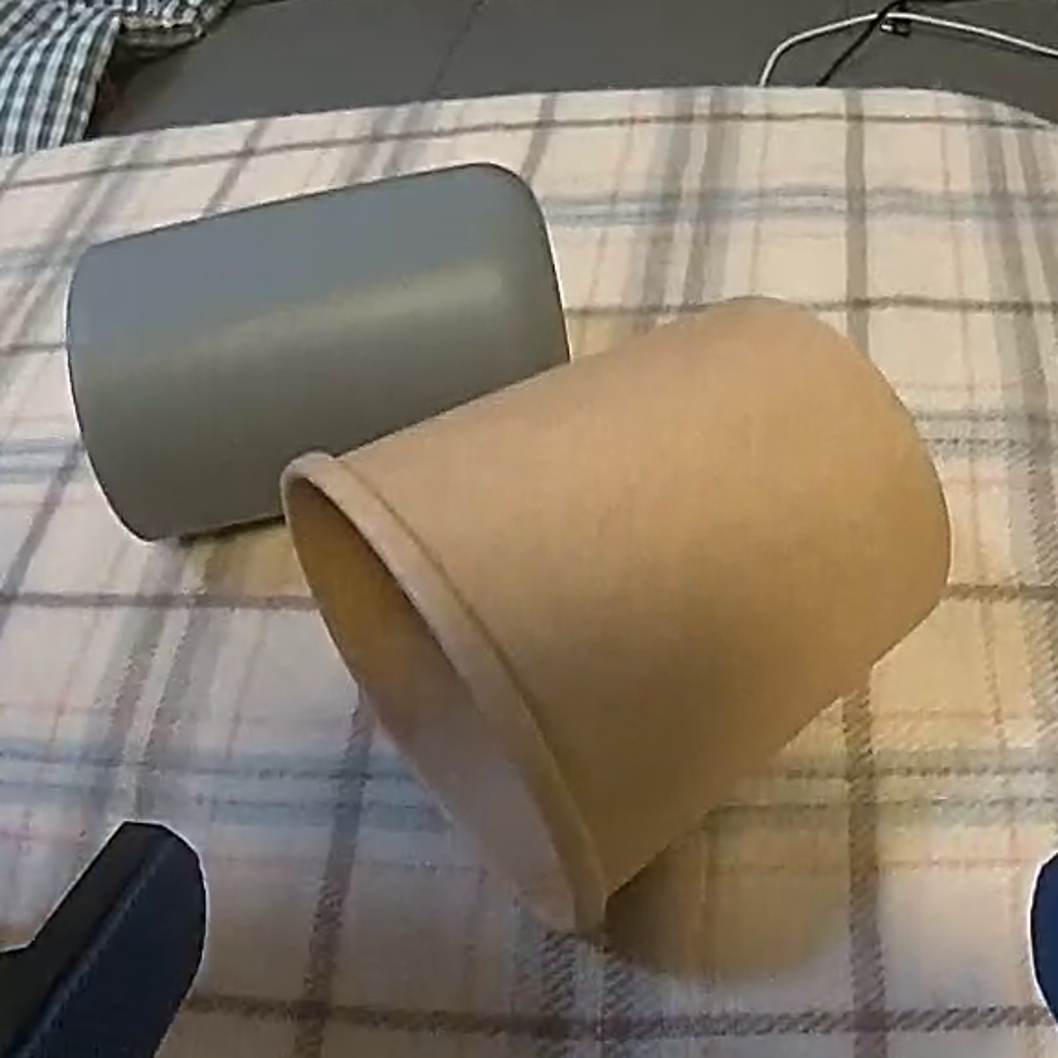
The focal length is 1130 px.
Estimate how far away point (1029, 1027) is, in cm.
17.7
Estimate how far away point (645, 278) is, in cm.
30.2
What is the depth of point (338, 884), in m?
0.203
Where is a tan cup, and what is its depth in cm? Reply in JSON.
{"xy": [597, 583], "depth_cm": 15.1}
